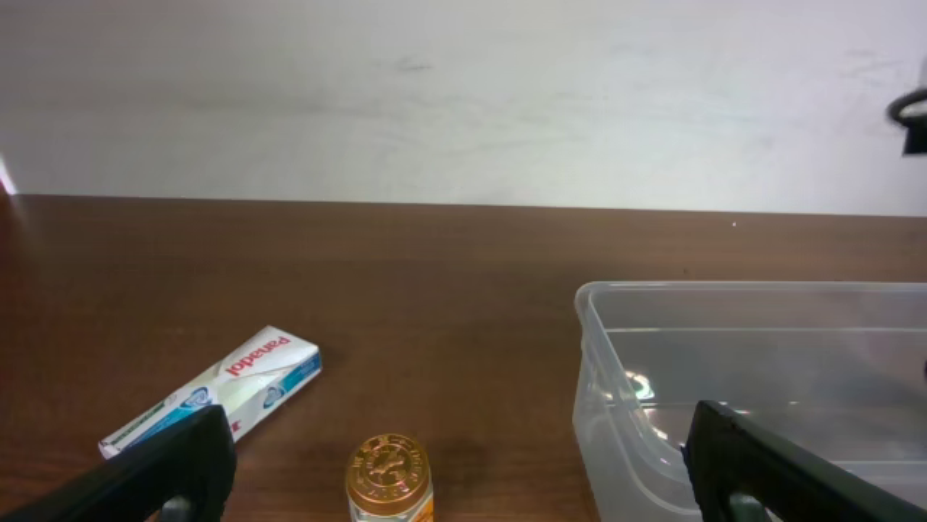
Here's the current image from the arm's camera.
**Does the small jar appear to the left or to the right of the container at (803, 353) in the frame?**
left

**Which direction, right or left, would a robot push the container at (803, 353) to get it to the toothpaste box at (268, 369)?**
left

**In the frame, which way do you look from the container at (803, 353) to find the small jar: down or up?**
down

**In the wrist camera image, which vertical direction is the small jar from the toothpaste box at (268, 369)? Reply with down or up.**
down

